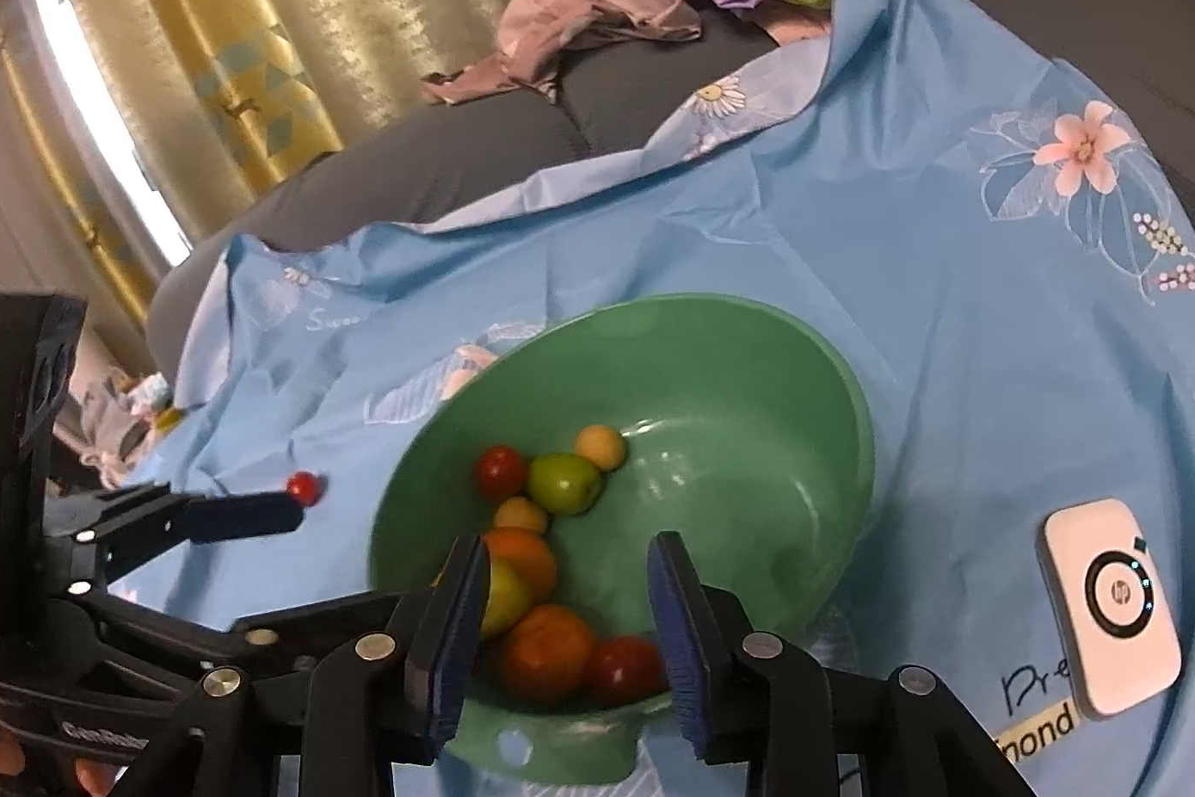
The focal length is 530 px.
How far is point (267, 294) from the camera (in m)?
0.626
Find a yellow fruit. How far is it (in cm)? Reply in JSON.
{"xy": [601, 446], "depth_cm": 28.1}
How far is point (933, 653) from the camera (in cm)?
15.4
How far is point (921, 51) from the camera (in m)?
0.389
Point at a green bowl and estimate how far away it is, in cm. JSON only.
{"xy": [745, 423], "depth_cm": 25.3}
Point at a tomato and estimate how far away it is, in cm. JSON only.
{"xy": [501, 470], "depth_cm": 26.9}
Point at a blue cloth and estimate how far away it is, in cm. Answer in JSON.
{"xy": [1013, 419], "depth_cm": 21.1}
